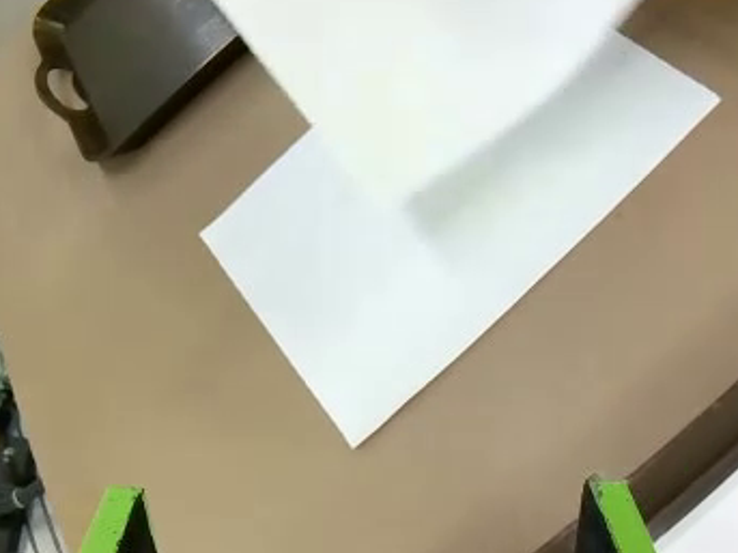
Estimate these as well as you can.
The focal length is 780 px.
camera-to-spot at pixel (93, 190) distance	0.627 m
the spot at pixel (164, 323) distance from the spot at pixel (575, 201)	0.290 m
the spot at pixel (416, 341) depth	0.444 m
